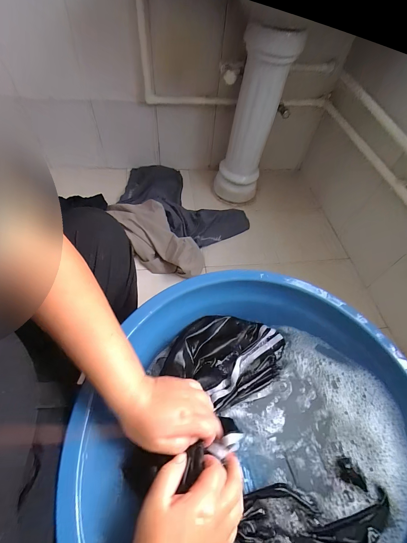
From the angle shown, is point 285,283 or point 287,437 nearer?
point 287,437

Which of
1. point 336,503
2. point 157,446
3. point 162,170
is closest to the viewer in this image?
point 157,446

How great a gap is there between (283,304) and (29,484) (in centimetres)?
41.9

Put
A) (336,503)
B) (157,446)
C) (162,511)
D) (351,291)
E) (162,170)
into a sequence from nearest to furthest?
(162,511) < (157,446) < (336,503) < (351,291) < (162,170)

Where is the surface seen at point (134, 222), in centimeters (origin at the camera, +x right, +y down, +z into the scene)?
(-25.1, -17.9, 94.9)

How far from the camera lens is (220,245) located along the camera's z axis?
1.056 metres

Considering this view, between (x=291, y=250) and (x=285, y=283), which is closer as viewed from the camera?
(x=285, y=283)

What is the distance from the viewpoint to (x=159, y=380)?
1.088ft

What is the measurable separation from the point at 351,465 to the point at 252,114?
0.974 meters

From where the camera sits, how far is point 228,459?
0.304m

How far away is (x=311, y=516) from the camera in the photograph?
34.2cm

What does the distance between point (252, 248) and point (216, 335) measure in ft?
2.172

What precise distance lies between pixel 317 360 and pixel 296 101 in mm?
1044

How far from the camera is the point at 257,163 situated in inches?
42.73

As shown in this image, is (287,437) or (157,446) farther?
(287,437)

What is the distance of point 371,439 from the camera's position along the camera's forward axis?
1.258ft

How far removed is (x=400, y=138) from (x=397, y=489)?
0.890 meters

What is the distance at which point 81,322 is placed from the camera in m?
0.283

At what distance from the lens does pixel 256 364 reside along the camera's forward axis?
449 mm

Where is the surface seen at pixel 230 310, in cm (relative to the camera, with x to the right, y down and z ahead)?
(5.1, 7.4, 49.5)

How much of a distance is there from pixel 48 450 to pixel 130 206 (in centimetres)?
88.3

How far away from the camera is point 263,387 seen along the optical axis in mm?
428

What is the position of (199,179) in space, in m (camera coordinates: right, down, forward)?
(-0.020, -0.472, 1.335)
